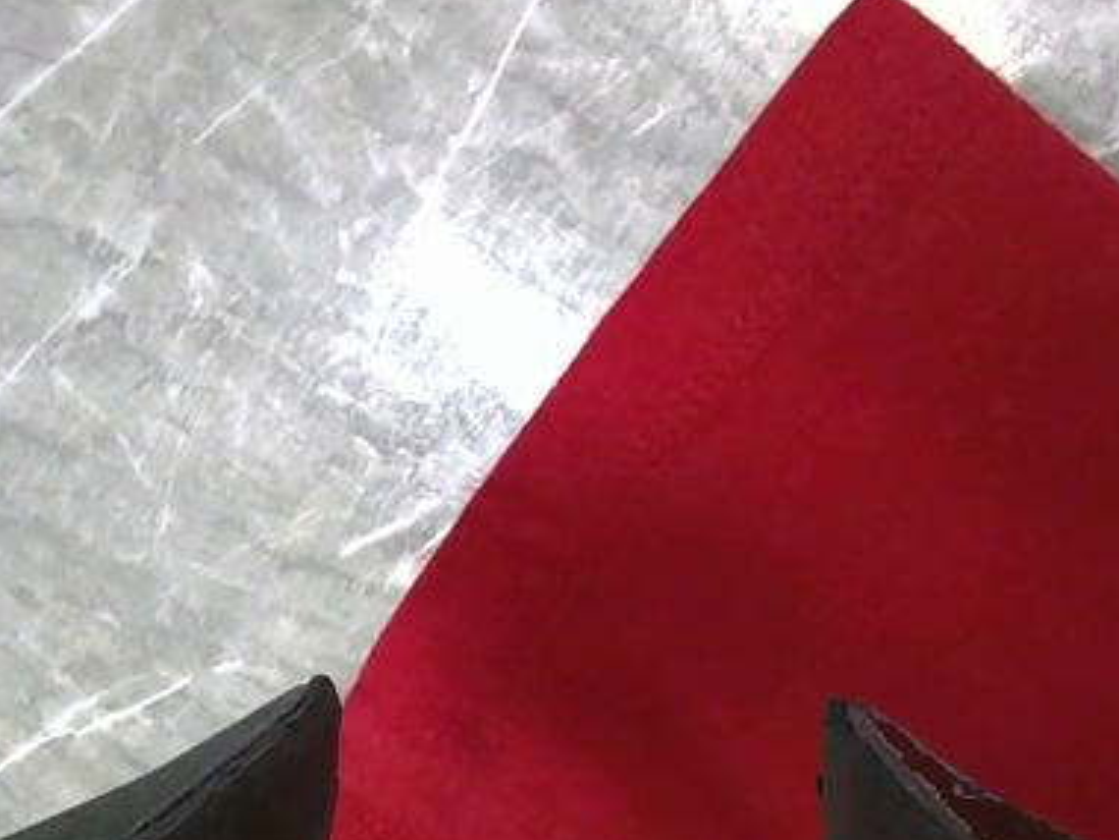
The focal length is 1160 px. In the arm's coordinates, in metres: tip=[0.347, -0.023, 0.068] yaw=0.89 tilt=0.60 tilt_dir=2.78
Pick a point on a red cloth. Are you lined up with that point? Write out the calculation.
Red cloth: pixel (932, 440)
Where the gripper would land, going straight down: (660, 586)
Error right in the image ≈ 0.043 m
Error up in the image ≈ 0.028 m
Image right, in the arm's axes = (cos(yaw), sin(yaw)) = (cos(0.89), sin(0.89)) = (0.629, 0.777)
Image up, in the arm's axes = (-sin(yaw), cos(yaw)) = (-0.777, 0.629)
Move = error right × image right + error up × image up = 0.043 × (0.629, 0.777) + 0.028 × (-0.777, 0.629) = (0.005, 0.051) m
Target = tip + move = (0.347, -0.023) + (0.005, 0.051) = (0.352, 0.028) m
Length of the move = √(0.005² + 0.051²) = 0.051 m
Lined up (within 0.02 m)? 0.051 ≥ 0.02, so no
